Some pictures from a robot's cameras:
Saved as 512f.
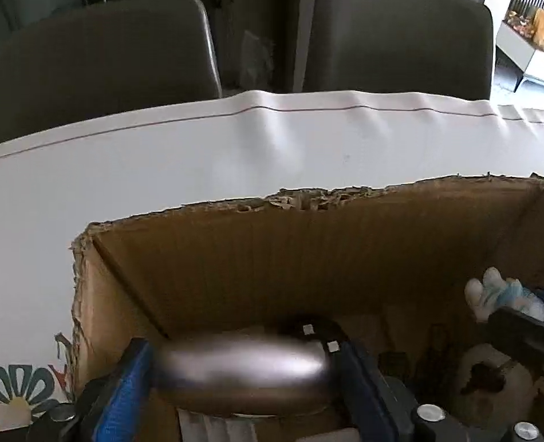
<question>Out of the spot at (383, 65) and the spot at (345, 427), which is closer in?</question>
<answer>the spot at (345, 427)</answer>
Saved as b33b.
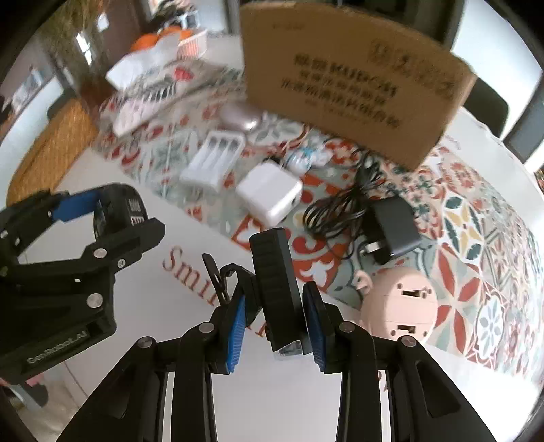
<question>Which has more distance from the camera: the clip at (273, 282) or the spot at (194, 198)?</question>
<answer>the spot at (194, 198)</answer>
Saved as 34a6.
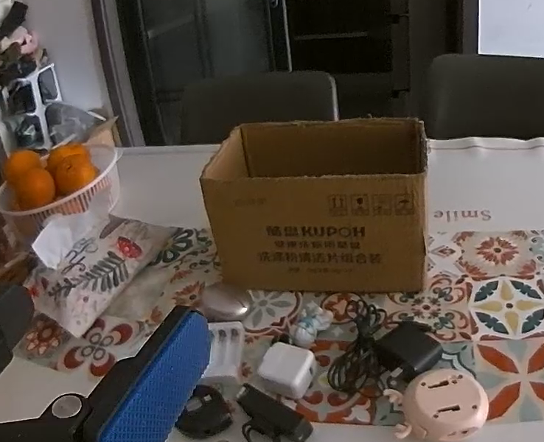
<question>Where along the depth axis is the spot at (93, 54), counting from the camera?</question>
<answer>1.87 m</answer>
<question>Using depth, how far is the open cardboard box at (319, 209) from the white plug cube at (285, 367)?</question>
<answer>0.16 m</answer>
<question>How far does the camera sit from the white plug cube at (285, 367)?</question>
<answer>0.41 m</answer>
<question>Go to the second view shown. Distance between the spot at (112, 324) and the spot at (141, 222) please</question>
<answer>0.06 m</answer>
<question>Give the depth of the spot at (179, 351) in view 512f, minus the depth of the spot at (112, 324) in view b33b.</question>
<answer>0.03 m</answer>
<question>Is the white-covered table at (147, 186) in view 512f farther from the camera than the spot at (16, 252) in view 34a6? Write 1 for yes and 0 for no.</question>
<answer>0</answer>
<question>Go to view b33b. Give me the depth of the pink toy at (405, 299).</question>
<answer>0.12 m</answer>
